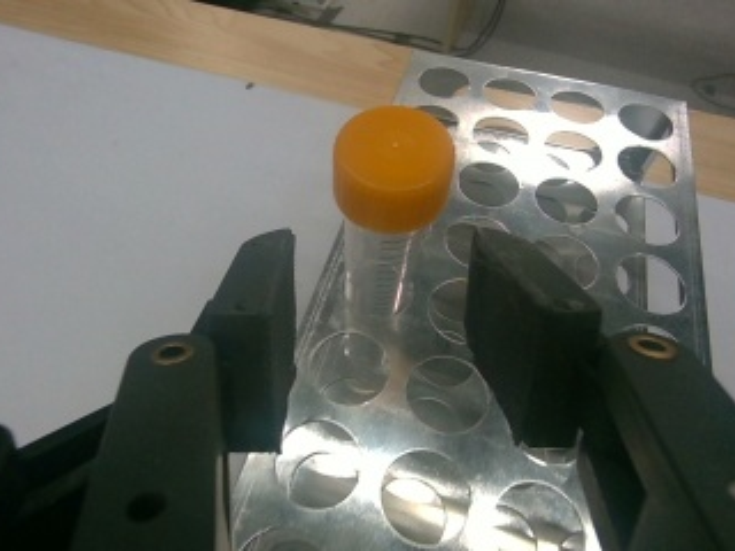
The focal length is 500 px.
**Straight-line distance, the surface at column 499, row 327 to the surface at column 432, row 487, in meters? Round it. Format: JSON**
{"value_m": 0.04}

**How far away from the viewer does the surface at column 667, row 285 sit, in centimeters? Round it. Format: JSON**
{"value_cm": 14}

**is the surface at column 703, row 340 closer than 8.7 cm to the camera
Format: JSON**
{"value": false}

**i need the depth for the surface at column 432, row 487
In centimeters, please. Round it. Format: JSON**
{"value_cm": 11}

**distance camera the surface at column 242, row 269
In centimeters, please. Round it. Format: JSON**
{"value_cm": 9}

